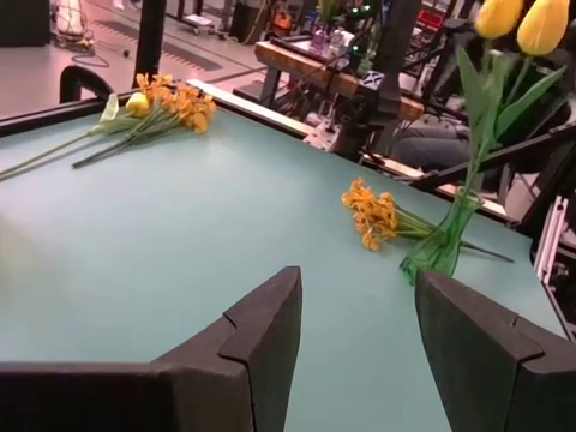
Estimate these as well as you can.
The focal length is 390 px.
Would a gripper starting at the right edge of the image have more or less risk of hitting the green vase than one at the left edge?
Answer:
More
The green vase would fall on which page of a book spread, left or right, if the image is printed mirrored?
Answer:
Left
